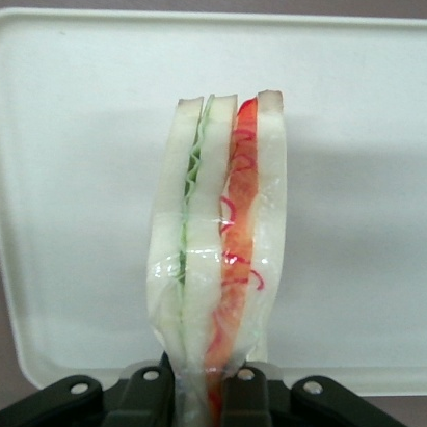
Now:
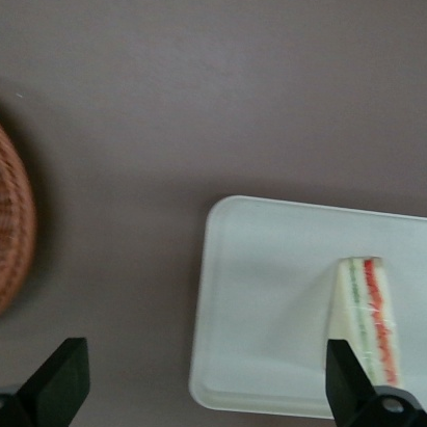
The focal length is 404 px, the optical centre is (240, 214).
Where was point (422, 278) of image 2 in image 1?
[390, 147]
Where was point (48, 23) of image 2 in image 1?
out of view
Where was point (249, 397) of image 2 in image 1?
hidden
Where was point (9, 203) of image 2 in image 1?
out of view
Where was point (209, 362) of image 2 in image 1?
[45, 327]
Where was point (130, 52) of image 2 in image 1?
out of view
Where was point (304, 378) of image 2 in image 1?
hidden
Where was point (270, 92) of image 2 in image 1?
out of view
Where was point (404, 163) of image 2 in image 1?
out of view
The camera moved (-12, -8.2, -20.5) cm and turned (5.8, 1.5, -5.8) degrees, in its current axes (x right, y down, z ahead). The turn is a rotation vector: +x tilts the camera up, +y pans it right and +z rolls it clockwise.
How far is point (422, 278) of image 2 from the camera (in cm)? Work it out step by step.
Same point in image 1: (390, 147)
Lens distortion: small
Without the rotation = (390, 147) rotated by (-5.8, -1.5, 5.8) degrees = (381, 203)
Parallax in y = 203 - 278 = -75 px
Pixels from centre = 203 - 214 = -11 px
Depth = (focal length * move down - pixels from centre * move ahead) / parallax = (404 * (-8.2) - (-11) * (-20.5)) / (-75) = (-3312.8 - 225.5) / (-75) = -3538.3 / (-75) = 47.2 cm
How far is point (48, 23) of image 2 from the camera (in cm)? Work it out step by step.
Same point in image 1: out of view, so can't triangulate
Depth by eye ≈ 39.5 cm
